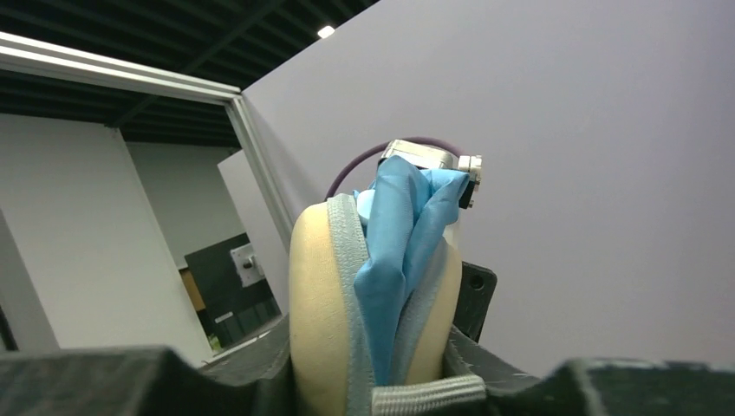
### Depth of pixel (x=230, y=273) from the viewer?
113.1cm

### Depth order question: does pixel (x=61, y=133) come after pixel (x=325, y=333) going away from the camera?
yes

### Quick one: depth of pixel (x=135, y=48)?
219.2cm

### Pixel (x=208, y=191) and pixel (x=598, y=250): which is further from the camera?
pixel (x=208, y=191)

